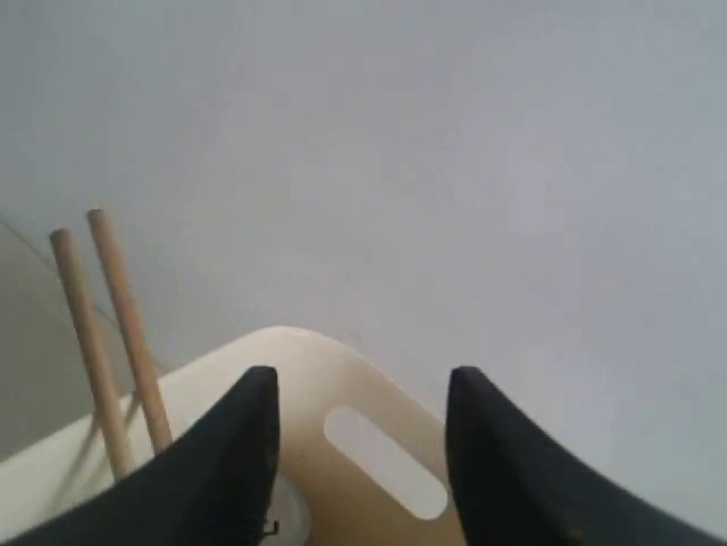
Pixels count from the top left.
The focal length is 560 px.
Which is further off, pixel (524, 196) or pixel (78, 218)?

pixel (78, 218)

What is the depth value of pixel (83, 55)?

37.6 cm

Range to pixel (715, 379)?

27.9 cm

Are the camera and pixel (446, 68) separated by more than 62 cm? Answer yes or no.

no

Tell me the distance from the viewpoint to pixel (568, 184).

28.4 cm

